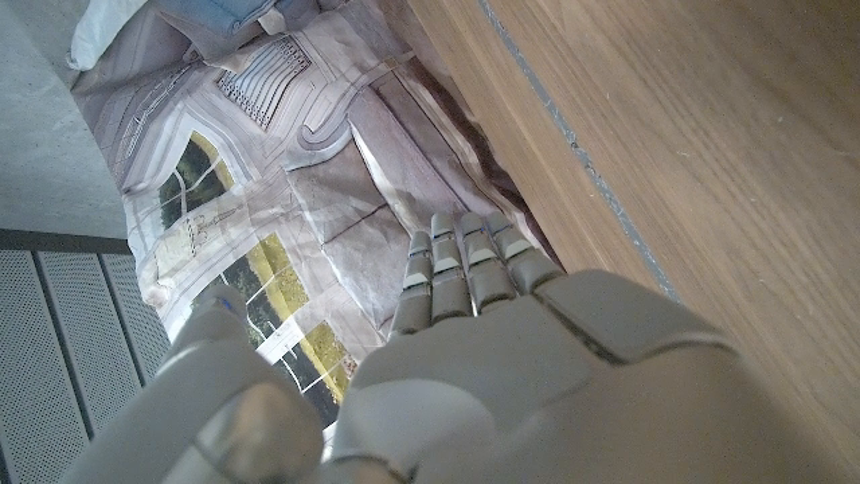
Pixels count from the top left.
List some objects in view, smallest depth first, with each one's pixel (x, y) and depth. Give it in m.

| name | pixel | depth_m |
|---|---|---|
| gray perforated metal panel | [97, 348] | 1.156 |
| gray perforated metal panel | [148, 339] | 1.319 |

